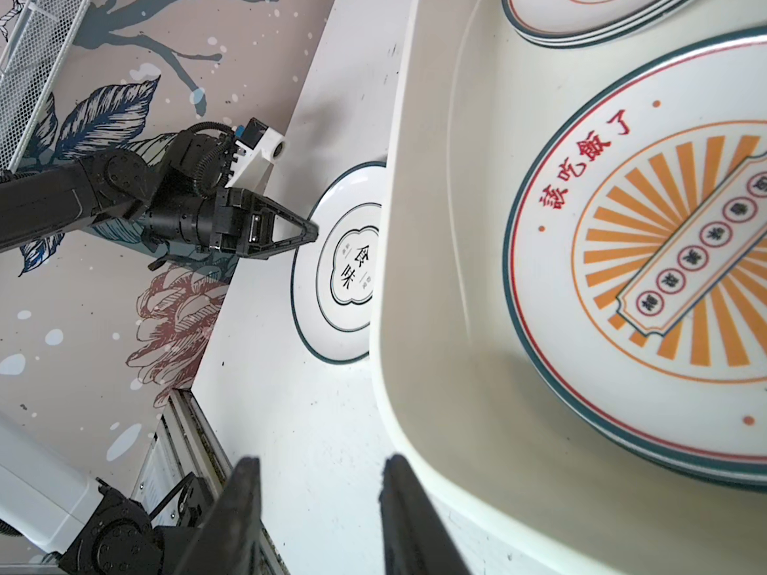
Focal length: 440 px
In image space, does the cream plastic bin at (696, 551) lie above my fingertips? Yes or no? No.
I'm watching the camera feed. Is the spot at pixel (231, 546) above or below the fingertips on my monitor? In the picture, the spot at pixel (231, 546) is below the fingertips.
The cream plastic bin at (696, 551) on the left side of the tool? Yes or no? No.
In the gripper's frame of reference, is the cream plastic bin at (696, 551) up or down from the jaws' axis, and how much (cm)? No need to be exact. The up/down offset of the cream plastic bin at (696, 551) from the tool axis, in the gripper's frame, is 7 cm down.
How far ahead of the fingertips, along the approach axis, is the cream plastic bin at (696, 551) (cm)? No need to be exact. The forward distance from the fingertips along the gripper's pointing direction to the cream plastic bin at (696, 551) is 2 cm.
